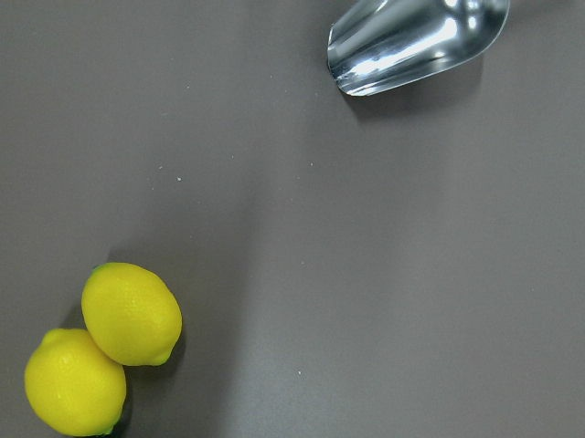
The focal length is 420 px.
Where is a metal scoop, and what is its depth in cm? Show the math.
Pixel: (410, 41)
Edge pixels: (327, 48), (487, 48)
Apparent size = 487 - 327 = 160 px
Real size: about 13.1 cm
Depth = focal length * real size / apparent size = 420 * 13.1 / 160 = 34.4 cm
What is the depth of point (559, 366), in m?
0.367
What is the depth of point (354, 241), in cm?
37.5
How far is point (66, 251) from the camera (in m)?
0.380
